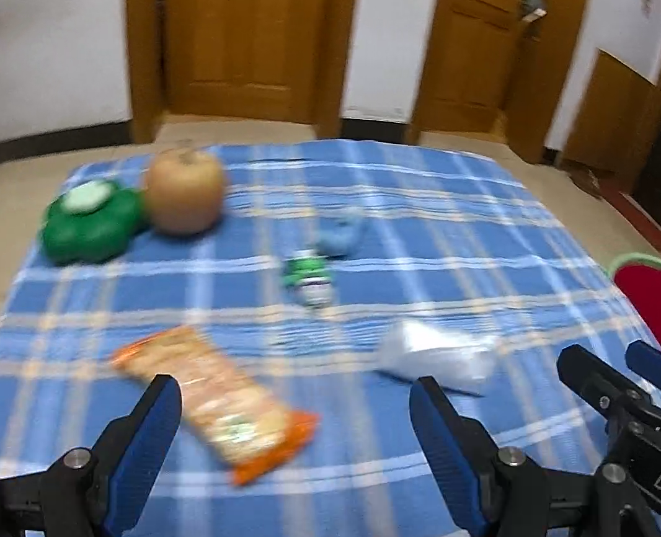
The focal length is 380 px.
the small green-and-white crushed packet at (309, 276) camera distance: 24 centimetres
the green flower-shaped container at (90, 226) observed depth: 23 centimetres
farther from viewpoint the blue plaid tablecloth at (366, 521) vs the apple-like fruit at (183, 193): the apple-like fruit
